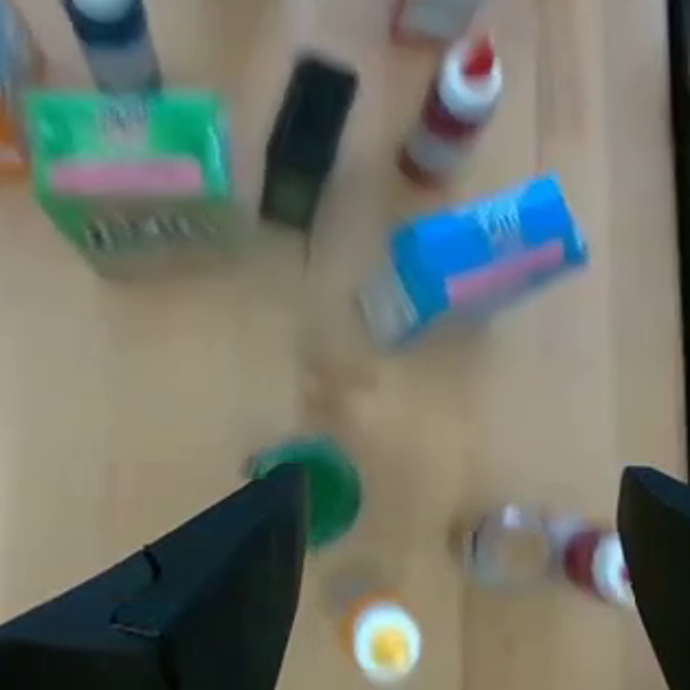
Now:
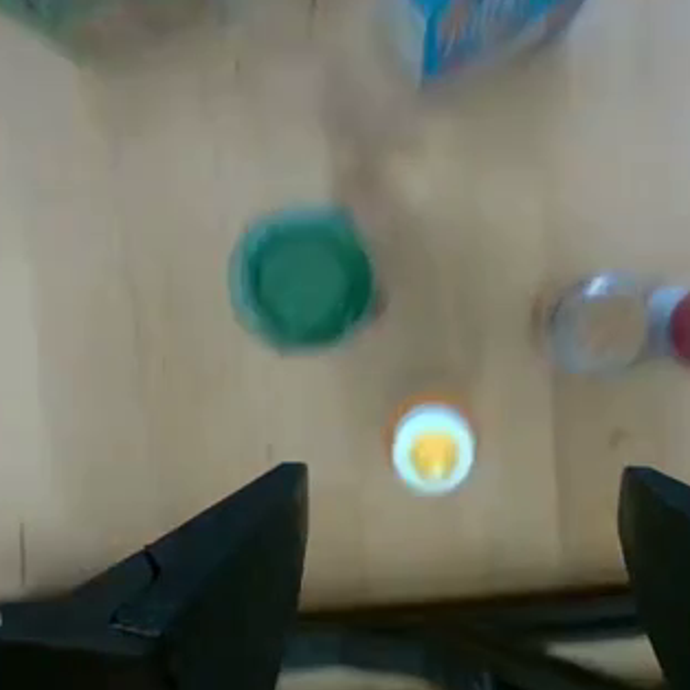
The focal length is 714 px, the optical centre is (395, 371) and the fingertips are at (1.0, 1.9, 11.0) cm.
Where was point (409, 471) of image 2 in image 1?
[369, 661]
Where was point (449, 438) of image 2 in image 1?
[401, 633]
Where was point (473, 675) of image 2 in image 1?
out of view
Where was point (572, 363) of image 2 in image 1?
[484, 577]
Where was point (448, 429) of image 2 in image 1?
[400, 625]
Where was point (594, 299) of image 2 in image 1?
[508, 525]
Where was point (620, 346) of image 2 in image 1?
[528, 564]
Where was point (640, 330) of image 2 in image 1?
[544, 552]
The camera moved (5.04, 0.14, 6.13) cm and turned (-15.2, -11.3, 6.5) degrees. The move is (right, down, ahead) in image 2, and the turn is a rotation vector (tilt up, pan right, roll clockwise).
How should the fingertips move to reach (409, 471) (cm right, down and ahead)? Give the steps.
In image 1: (369, 661)
Lens distortion: small
Without the rotation = (369, 661) rotated by (15.2, 11.3, -6.5) degrees = (529, 453)
Disparity in x = 529 - 409 = 120 px
Pixels from centre = 529 - 395 = 134 px
Depth = (focal length * move right - pixels from centre * move ahead) / disparity = (714 * 5.04 - 134 * 6.13) / 120 = (3598.56 - 821.42) / 120 = 2777.14 / 120 = 23.1 cm
Right of the camera = (x - centre x) * depth / focal length = (409 - 395) * 23.1 / 714 = 0.5 cm
Down from the camera = (y - centre y) * depth / focal length = (471 - 371) * 23.1 / 714 = 3.2 cm
From the fingertips = (right, down, depth) - fingertips = (0.5, 3.2, 23.1) - (1.0, 1.9, 11.0) = (-0.5, 1.3, 12.1) cm
Would the fingertips close on that exact spot? no
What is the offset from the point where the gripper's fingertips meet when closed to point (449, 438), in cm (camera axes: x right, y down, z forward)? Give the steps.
In image 1: (401, 633)
Lens distortion: small
Without the rotation = (401, 633) rotated by (15.2, 11.3, -6.5) degrees = (558, 426)
Disparity in x = 558 - 449 = 109 px
Pixels from centre = 558 - 395 = 163 px
Depth = (focal length * move right - pixels from centre * move ahead) / disparity = (714 * 5.04 - 163 * 6.13) / 109 = (3598.56 - 999.19) / 109 = 2599.37 / 109 = 23.8 cm
Right of the camera = (x - centre x) * depth / focal length = (449 - 395) * 23.8 / 714 = 1.8 cm
Down from the camera = (y - centre y) * depth / focal length = (438 - 371) * 23.8 / 714 = 2.2 cm
From the fingertips = (right, down, depth) - fingertips = (1.8, 2.2, 23.8) - (1.0, 1.9, 11.0) = (0.8, 0.3, 12.8) cm
Would the fingertips close on that exact spot? no
